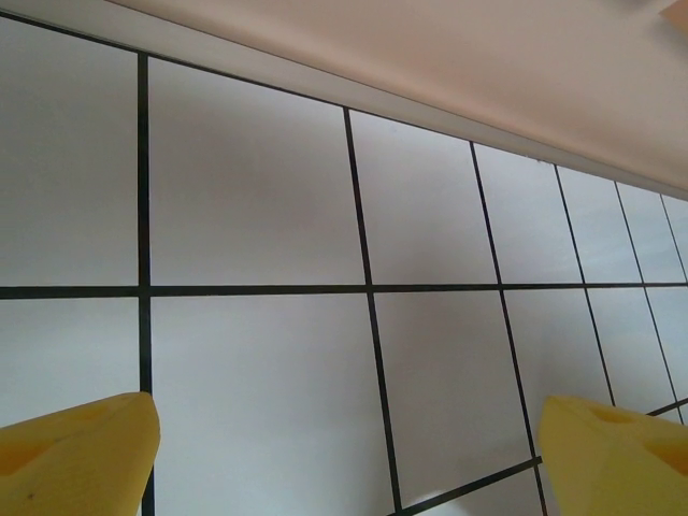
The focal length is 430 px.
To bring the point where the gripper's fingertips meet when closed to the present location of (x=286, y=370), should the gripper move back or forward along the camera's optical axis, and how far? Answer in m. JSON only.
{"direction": "forward", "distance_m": 0.078}

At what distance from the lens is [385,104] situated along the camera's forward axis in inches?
9.65

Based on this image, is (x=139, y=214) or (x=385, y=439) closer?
(x=139, y=214)

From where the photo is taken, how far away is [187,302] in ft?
0.517

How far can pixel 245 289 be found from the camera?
171 millimetres

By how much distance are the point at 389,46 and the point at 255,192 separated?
0.386 ft

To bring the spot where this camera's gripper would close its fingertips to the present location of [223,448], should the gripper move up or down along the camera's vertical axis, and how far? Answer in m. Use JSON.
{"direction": "down", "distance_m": 0.033}

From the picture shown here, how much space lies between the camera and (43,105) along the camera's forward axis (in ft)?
0.484

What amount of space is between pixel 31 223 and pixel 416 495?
18.7 cm

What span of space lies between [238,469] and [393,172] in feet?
0.533

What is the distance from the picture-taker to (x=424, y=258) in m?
0.230

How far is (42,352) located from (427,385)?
0.523ft

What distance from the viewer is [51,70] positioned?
152 mm

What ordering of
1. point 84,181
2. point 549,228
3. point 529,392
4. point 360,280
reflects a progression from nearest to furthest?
point 84,181 → point 360,280 → point 529,392 → point 549,228

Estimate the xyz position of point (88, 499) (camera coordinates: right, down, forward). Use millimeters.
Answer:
(-41, 38, 68)

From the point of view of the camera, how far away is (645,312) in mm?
357

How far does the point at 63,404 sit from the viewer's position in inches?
5.11

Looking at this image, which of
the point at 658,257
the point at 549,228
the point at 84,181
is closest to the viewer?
the point at 84,181

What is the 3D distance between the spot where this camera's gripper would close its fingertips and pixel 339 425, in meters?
0.091

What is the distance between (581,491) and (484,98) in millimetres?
262

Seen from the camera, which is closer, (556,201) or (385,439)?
(385,439)

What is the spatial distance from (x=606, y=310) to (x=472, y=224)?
151mm

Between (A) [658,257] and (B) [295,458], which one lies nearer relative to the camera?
(B) [295,458]

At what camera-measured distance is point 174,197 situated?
0.541 feet

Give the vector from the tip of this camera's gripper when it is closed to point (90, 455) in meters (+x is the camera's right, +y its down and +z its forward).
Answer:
(-0.042, -0.003, -0.025)

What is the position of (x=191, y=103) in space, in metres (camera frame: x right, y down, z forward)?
(-0.063, -0.066, 0.179)

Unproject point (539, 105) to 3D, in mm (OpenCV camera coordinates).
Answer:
(143, -112, 306)
